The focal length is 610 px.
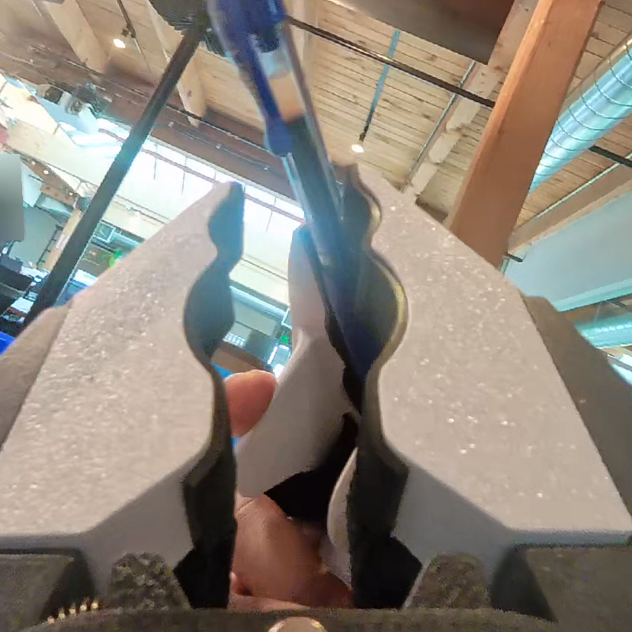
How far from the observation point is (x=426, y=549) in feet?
0.246

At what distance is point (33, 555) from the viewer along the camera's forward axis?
0.065 metres

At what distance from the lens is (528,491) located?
71 mm

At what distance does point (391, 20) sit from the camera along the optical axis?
7.222ft

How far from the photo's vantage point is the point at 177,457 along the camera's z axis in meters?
0.073
